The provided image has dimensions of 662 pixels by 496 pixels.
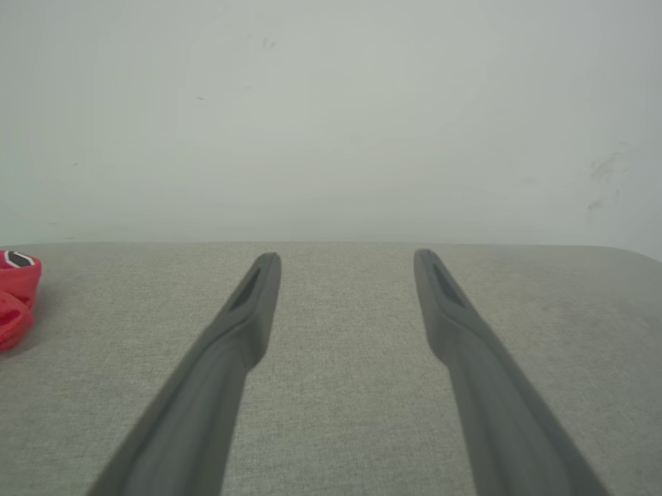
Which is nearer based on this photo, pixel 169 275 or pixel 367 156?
pixel 169 275

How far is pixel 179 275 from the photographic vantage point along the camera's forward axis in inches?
14.69

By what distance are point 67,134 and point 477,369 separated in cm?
68.4

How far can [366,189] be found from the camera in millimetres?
643

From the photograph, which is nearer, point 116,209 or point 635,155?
point 116,209

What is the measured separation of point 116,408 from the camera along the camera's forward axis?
229 mm

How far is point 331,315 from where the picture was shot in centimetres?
32.2

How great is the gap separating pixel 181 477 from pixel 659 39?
3.178 ft

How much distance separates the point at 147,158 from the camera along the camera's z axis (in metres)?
0.575

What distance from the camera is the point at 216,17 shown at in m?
0.495

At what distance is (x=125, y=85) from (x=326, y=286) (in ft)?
1.480

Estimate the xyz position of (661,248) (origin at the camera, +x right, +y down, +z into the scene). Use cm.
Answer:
(91.5, 0.3, 82.4)

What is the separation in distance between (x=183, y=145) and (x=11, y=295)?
1.237 feet

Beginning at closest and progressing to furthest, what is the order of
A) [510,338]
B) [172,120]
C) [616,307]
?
[510,338]
[616,307]
[172,120]

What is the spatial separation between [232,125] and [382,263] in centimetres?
34.8

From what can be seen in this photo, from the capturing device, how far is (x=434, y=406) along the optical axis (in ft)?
0.795

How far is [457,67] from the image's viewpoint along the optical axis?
56.1 cm

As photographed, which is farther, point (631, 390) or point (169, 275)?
point (169, 275)

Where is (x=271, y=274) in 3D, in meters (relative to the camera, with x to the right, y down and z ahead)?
(-0.017, 0.007, 0.097)

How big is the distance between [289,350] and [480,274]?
26.9 centimetres

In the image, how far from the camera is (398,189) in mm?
651

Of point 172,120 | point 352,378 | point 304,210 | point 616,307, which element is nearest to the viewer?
point 352,378

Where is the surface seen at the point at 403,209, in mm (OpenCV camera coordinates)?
(146, -78, 672)
